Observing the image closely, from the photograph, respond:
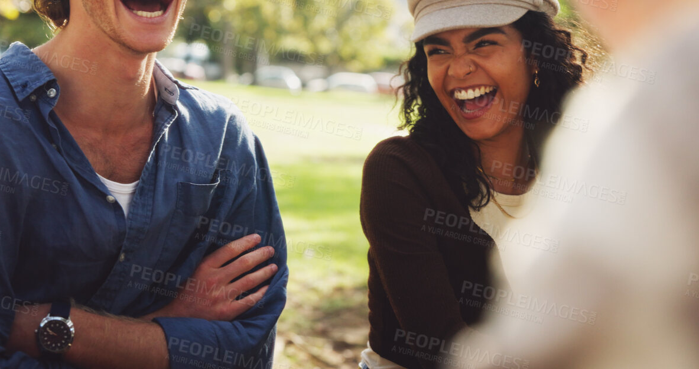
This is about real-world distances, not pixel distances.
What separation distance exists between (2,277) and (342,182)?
511 inches

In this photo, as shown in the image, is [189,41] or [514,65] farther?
[189,41]

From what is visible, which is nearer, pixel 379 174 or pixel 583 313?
pixel 583 313

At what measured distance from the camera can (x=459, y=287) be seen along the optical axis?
10.2 ft

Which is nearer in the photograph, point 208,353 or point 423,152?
point 208,353

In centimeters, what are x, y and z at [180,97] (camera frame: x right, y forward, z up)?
(-66, 302, 34)

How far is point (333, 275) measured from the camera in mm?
8661

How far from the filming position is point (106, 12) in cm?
282

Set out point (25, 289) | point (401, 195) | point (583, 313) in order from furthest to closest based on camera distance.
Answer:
point (401, 195)
point (25, 289)
point (583, 313)

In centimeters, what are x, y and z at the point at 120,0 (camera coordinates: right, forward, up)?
(-85, 283, 68)

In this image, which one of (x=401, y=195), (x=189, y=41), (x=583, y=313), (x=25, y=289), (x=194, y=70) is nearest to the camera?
(x=583, y=313)

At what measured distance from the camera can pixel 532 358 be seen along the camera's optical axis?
0.75 metres

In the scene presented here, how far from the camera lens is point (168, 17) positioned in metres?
2.89

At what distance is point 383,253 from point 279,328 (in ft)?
12.4

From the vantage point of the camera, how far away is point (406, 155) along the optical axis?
3.08m

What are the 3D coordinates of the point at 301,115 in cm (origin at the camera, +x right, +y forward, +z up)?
(-146, 2392, 211)

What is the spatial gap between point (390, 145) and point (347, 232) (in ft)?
26.1

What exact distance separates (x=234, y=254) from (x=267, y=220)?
273 mm

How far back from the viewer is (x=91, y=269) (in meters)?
2.54

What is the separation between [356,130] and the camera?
20.4 meters

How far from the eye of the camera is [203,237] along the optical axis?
286 centimetres

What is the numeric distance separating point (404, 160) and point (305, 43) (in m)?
38.9

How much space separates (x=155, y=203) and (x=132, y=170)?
179 mm
